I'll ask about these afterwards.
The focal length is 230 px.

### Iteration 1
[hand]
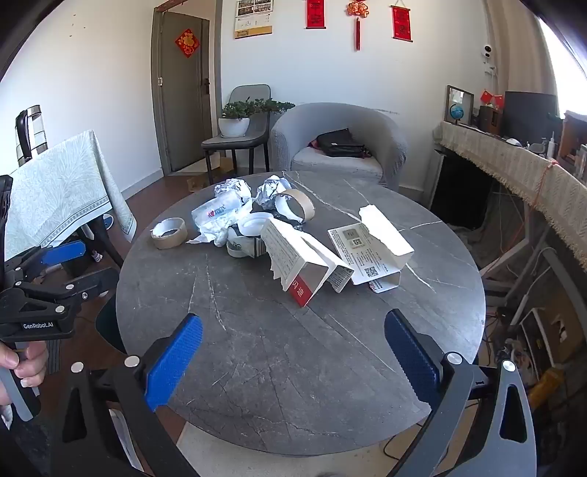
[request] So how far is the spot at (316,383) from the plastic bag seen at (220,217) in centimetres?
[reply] about 18.3 cm
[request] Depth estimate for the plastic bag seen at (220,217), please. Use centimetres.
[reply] about 22.9 cm
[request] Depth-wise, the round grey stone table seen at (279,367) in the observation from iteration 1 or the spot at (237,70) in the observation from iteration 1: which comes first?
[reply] the round grey stone table seen at (279,367) in the observation from iteration 1

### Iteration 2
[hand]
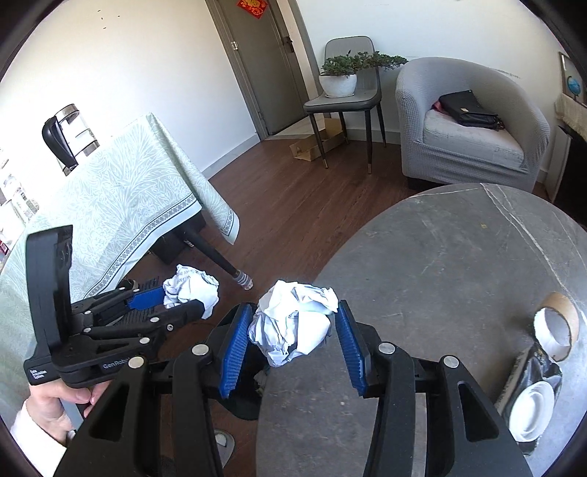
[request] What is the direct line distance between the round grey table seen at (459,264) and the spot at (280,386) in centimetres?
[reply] about 18.1 cm
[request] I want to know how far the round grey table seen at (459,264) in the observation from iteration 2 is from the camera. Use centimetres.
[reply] about 16.2 cm
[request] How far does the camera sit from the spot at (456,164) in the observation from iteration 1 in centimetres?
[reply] about 111.0 cm

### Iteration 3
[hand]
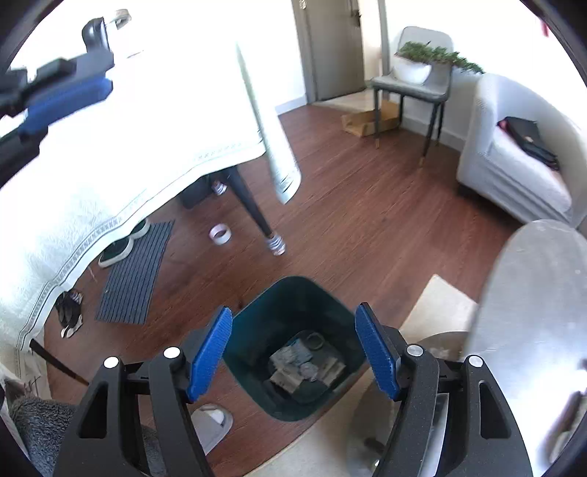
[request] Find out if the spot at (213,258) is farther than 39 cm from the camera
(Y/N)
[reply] Y
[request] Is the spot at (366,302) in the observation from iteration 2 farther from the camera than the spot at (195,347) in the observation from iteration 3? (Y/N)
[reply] Y
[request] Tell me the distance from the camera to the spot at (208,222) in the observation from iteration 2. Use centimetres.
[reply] about 132.8 cm

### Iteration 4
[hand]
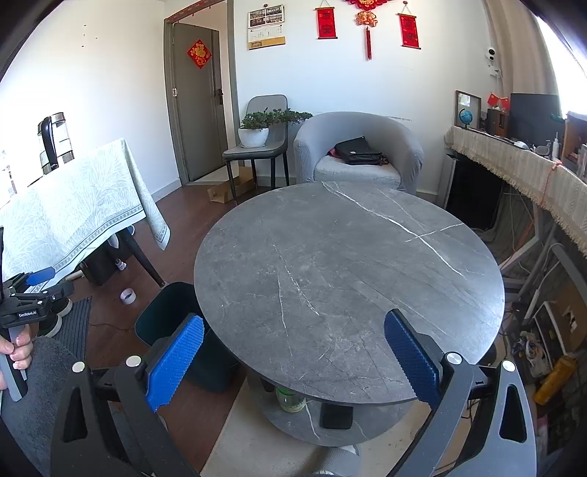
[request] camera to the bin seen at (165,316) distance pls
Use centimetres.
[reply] about 58.9 cm
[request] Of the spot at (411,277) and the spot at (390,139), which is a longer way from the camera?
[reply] the spot at (390,139)
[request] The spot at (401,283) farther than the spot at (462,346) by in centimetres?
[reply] about 8.4 cm
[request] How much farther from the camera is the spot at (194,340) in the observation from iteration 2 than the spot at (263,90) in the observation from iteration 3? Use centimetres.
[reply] 42.4 cm
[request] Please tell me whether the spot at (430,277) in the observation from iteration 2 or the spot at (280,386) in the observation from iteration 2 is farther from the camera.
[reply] the spot at (430,277) in the observation from iteration 2
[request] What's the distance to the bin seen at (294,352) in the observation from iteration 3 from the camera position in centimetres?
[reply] about 56.5 cm
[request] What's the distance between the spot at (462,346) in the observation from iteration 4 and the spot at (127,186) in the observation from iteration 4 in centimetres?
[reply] about 85.0 cm
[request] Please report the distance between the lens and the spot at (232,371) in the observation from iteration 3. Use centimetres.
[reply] about 33.5 cm
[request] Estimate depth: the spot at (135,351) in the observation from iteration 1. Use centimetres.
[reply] about 14.4 cm
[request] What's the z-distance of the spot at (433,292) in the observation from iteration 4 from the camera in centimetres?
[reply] about 22.7 cm
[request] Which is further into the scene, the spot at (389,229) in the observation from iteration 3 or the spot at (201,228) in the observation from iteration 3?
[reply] the spot at (201,228) in the observation from iteration 3
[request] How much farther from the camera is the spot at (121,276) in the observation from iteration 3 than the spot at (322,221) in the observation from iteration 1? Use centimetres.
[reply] 56.3 cm
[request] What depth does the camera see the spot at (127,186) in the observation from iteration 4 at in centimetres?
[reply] about 55.5 cm
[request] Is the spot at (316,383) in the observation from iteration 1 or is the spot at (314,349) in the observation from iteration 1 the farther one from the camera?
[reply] the spot at (314,349) in the observation from iteration 1
